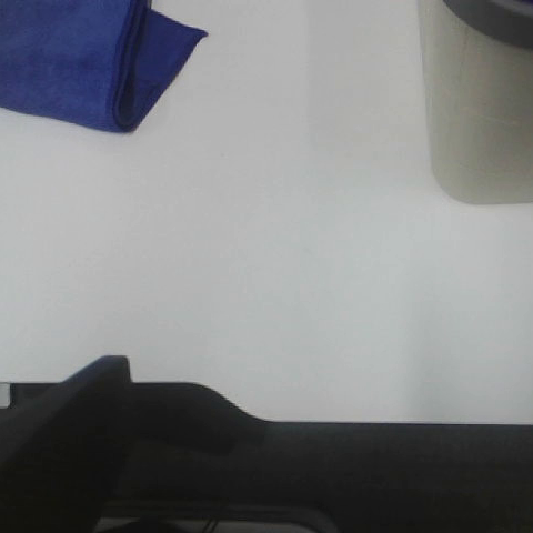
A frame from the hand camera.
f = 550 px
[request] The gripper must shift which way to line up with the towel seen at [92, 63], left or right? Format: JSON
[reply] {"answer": "left"}
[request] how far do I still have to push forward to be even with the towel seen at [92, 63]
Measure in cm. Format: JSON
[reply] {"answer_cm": 34.6}
